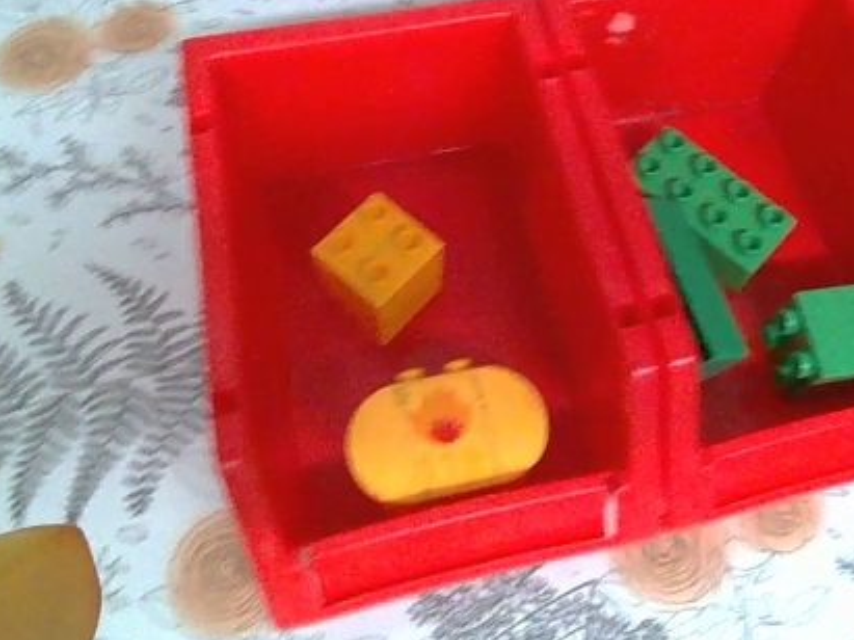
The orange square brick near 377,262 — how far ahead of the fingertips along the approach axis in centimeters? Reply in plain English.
17.3 cm or so.

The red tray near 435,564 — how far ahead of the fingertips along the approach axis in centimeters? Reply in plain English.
10.7 cm or so.

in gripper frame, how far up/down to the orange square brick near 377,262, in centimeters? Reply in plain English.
The TCP, moving up or down in gripper coordinates to center on the orange square brick near 377,262, needs to go 4.6 cm down.

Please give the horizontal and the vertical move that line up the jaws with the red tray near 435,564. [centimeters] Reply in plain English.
Move 1.6 cm to the left and 11.2 cm down.

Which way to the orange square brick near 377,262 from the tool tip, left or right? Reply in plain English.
The answer is left.

